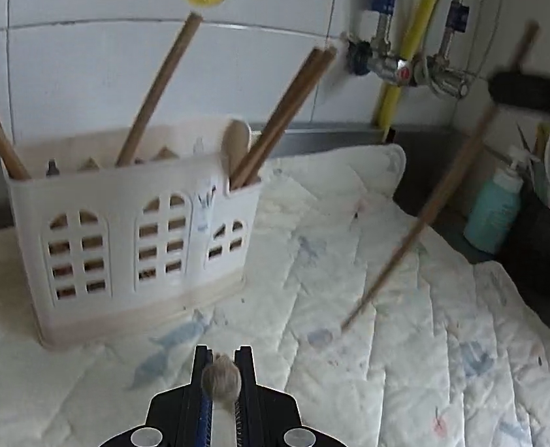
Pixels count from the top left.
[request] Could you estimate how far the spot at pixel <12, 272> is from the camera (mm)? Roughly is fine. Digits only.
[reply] 304
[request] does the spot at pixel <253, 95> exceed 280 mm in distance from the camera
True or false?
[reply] True.
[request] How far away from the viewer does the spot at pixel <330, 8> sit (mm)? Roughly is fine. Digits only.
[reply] 402
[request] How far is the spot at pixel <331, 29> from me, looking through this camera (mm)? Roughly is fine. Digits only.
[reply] 419
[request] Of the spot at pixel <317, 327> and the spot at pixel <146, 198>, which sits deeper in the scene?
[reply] spot at pixel <317, 327>
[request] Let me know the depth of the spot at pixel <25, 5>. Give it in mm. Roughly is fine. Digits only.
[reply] 239
